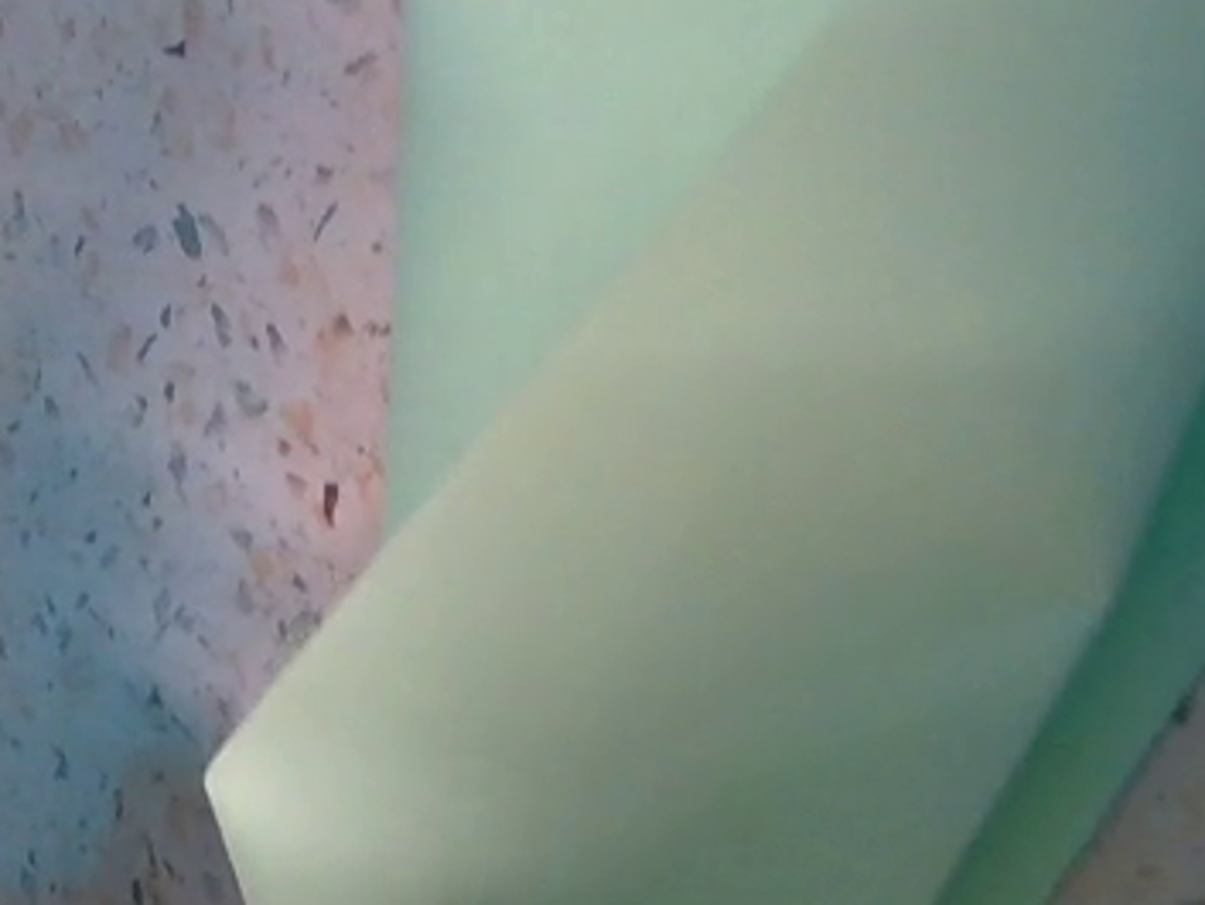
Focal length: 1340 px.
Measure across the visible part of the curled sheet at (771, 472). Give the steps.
Physical size ≈ 6.5 cm
Opposite edges: (404, 222), (1152, 732)
Size in pixels = √((1152 − 404)² + (732 − 222)²) = 905 px
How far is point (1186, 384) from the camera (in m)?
0.07
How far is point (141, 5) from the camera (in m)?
0.12
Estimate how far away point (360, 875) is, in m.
0.10
